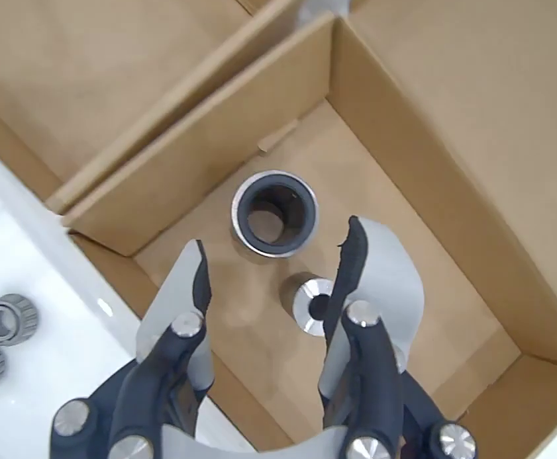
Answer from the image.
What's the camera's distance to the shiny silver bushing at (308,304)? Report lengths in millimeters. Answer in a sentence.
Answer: Along the camera's viewing axis, the shiny silver bushing at (308,304) is 203 millimetres out.
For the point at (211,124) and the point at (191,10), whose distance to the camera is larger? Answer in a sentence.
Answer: Out of the point at (211,124) and the point at (191,10), the one further from the camera is the point at (191,10).
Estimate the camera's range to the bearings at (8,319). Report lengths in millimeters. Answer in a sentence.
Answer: The bearings at (8,319) sits 215 millimetres from the camera.
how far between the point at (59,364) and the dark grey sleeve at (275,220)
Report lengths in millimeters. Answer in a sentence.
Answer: Going straight from the point at (59,364) to the dark grey sleeve at (275,220) covers 201 millimetres.
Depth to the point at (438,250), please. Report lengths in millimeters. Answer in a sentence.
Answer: From where the picture was taken, the point at (438,250) is about 267 millimetres away.
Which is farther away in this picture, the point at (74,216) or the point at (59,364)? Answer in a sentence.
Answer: Comparing how far the point at (74,216) and the point at (59,364) are from the camera, the farther is the point at (59,364).
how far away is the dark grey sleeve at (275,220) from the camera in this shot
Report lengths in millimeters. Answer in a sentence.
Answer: The camera is separated from the dark grey sleeve at (275,220) by 248 millimetres.
